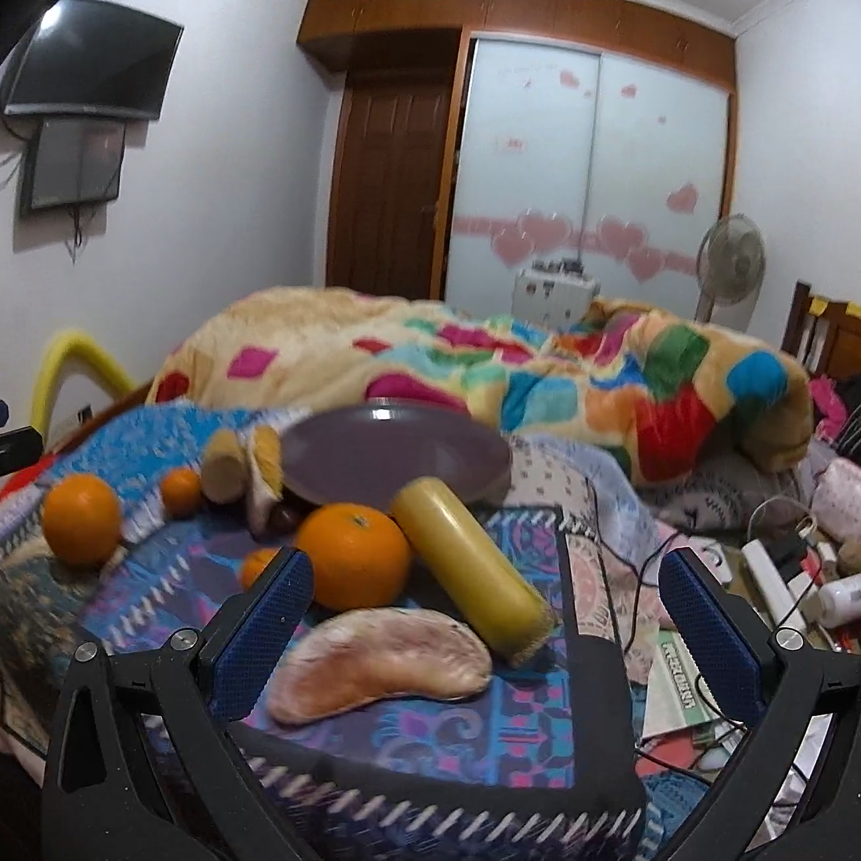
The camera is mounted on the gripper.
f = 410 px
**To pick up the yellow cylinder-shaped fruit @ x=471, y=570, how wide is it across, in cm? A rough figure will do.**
3 centimeters

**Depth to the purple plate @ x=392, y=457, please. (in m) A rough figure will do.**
0.34 meters

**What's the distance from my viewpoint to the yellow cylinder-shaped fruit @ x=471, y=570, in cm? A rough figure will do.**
19 centimeters

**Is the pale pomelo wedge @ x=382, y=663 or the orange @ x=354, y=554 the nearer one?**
The pale pomelo wedge

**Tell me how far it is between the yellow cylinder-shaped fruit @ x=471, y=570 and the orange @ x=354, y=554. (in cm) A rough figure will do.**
6 centimeters

